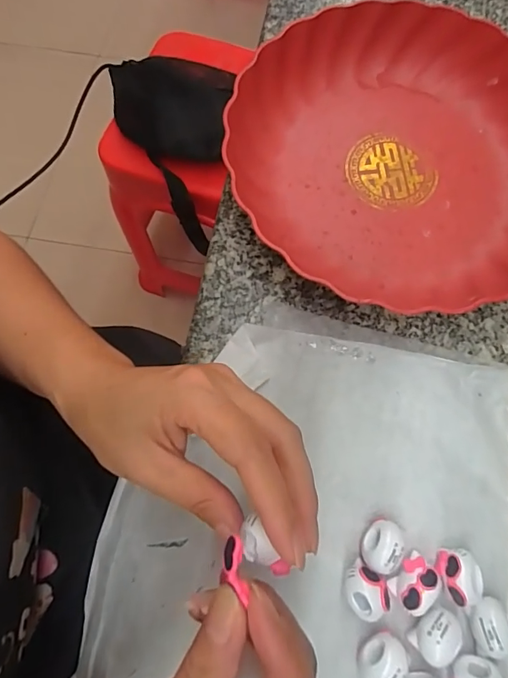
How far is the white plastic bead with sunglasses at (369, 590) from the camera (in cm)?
23.6
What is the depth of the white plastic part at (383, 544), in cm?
24.2
